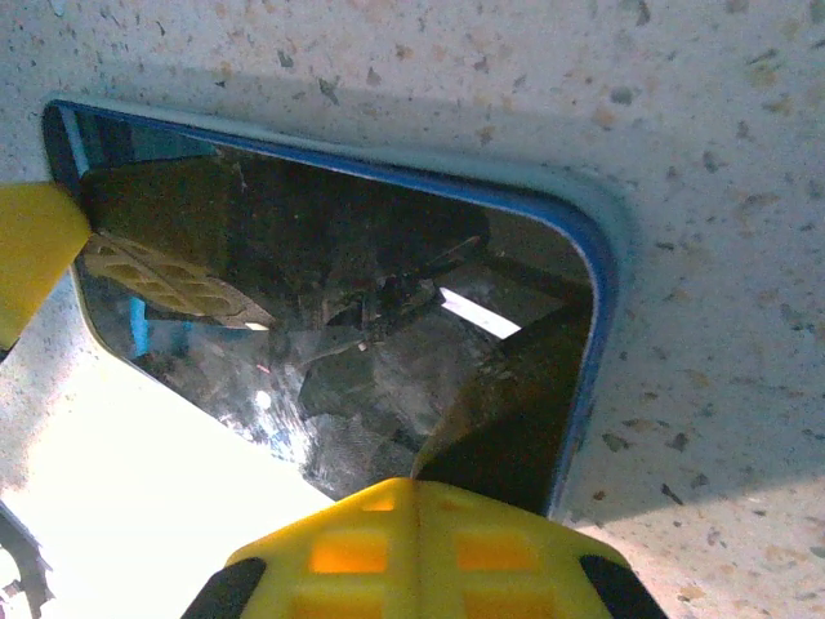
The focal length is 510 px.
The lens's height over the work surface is 7.7 centimetres.
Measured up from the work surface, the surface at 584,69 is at 0.0 centimetres.
